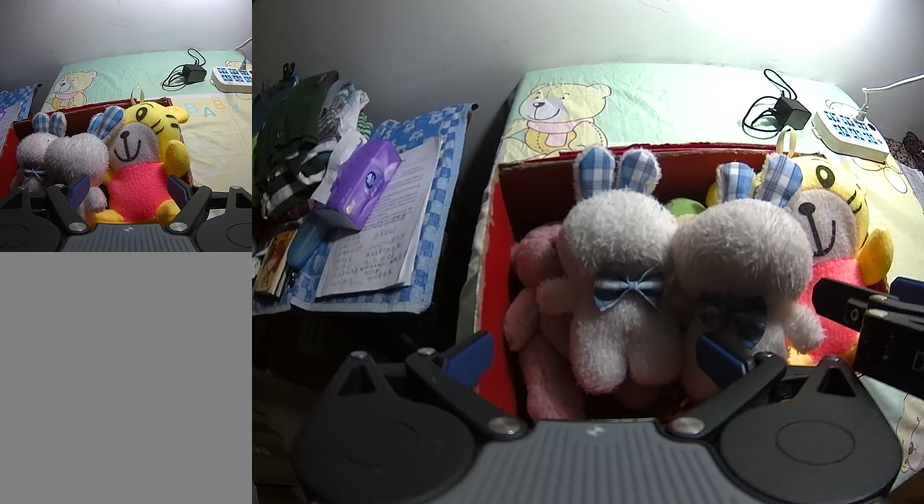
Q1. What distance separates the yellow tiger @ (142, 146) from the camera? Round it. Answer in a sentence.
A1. The yellow tiger @ (142, 146) is at a depth of 19 centimetres.

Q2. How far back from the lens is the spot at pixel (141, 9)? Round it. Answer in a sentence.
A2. Relative to the camera, the spot at pixel (141, 9) sits at a depth of 49 centimetres.

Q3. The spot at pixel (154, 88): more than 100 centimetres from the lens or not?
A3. no

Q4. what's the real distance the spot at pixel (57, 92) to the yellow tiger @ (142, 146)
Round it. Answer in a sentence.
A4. The distance separating the spot at pixel (57, 92) and the yellow tiger @ (142, 146) is roughly 44 centimetres.

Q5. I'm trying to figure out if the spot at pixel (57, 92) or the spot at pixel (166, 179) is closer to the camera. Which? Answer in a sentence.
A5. Looking at the spot at pixel (57, 92) and the spot at pixel (166, 179), what sits nearer the lens is the spot at pixel (166, 179).

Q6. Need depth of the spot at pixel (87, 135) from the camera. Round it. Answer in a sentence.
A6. Measured from the camera, the spot at pixel (87, 135) is 19 centimetres away.

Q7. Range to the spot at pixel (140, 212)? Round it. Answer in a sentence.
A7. The photo places the spot at pixel (140, 212) at a depth of 17 centimetres.

